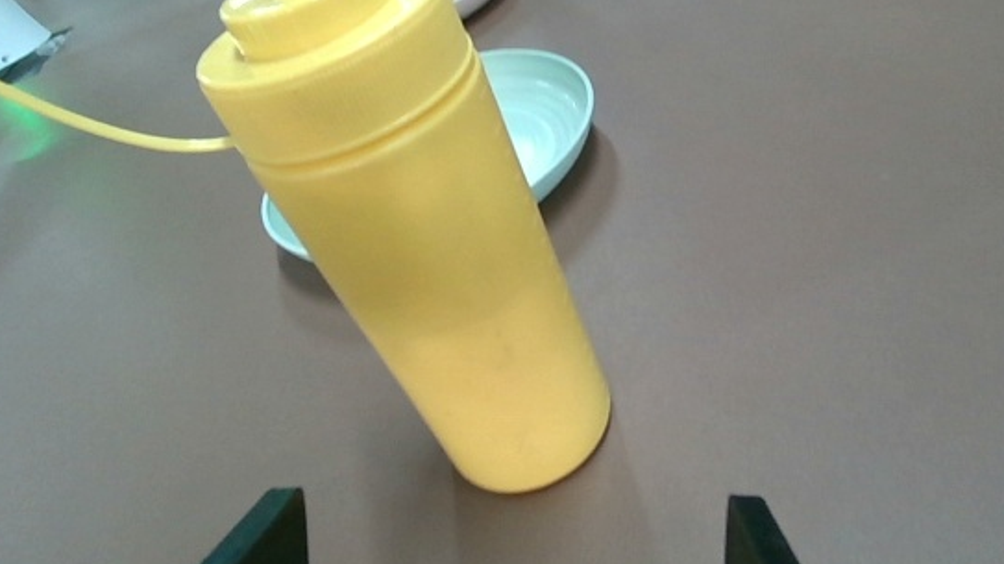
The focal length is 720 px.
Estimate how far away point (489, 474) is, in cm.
24.0
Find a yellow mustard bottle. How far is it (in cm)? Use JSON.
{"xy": [341, 76], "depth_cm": 14.3}
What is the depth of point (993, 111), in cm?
33.2
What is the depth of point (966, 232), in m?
0.281
